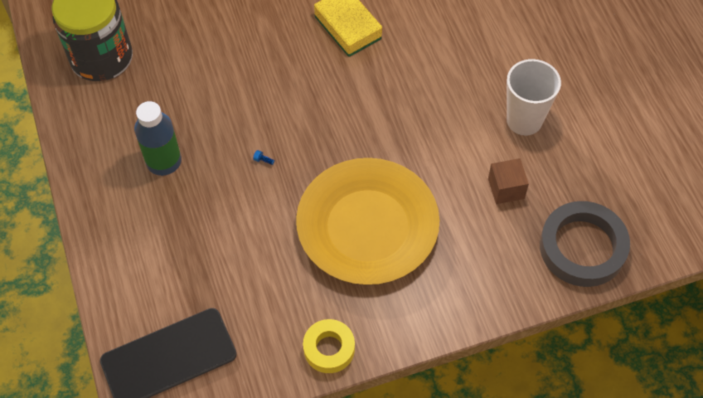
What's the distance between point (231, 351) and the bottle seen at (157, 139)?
0.29 meters.
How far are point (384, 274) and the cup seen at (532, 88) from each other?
0.33 meters.
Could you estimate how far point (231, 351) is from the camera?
1.29 meters.
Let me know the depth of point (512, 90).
1.37 meters.
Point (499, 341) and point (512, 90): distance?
0.32 meters.
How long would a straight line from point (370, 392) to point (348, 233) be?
0.69 meters.
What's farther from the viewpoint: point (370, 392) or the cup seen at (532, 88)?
Point (370, 392).
